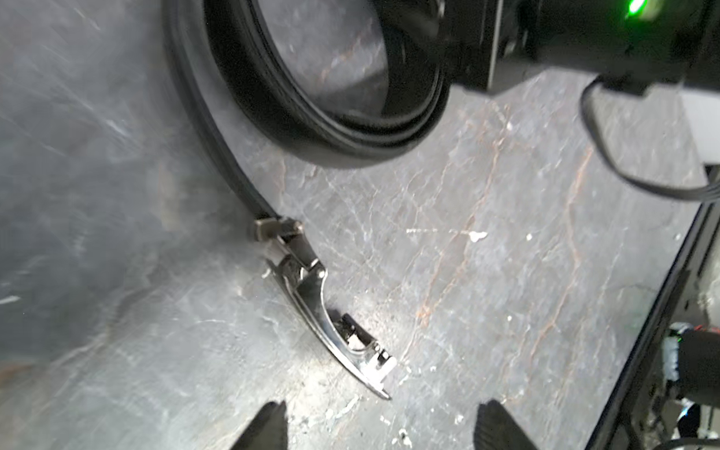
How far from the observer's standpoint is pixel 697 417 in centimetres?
36.8

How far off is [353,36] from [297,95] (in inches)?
3.34

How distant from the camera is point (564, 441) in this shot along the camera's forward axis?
0.289 meters

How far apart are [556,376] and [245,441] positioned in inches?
10.74

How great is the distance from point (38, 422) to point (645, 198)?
47.2cm

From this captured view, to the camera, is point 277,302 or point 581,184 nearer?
point 277,302

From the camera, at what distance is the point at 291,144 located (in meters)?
0.165

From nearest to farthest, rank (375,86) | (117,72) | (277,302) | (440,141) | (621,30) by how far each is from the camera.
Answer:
(621,30)
(117,72)
(277,302)
(375,86)
(440,141)

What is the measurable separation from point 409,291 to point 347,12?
0.489 ft

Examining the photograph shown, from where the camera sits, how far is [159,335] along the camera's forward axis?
158mm

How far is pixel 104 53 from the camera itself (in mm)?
150

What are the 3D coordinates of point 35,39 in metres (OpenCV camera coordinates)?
(-0.115, -0.063, 0.140)

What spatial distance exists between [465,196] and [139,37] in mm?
189

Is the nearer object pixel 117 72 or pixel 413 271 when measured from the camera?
pixel 117 72

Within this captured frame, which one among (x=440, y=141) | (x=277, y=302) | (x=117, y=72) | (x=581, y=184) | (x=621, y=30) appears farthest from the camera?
(x=581, y=184)

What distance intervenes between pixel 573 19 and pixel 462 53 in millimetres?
41

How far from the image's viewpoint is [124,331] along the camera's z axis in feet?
0.498

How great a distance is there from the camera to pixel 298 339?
0.611 ft

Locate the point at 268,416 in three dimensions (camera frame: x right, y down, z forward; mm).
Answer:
(-19, 38, 89)

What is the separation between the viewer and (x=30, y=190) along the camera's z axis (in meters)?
0.139

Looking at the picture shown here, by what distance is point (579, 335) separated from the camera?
0.306 metres

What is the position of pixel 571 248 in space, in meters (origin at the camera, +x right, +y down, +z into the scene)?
(0.172, 0.017, 0.307)
